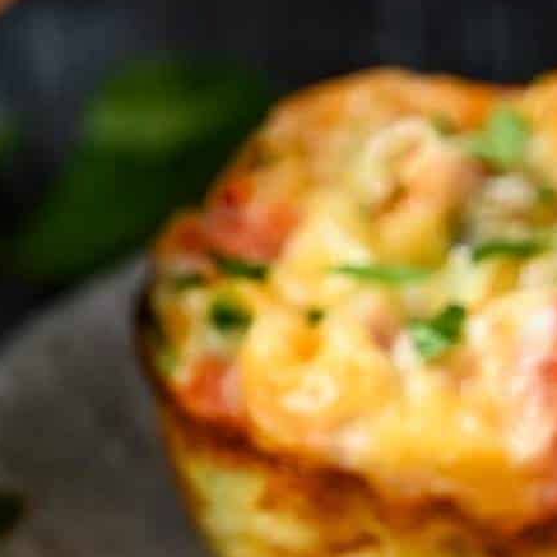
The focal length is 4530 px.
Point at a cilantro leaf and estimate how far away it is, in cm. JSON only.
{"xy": [138, 162], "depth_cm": 52.9}
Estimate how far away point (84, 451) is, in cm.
48.5
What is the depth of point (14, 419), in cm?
48.4
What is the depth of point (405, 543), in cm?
45.0
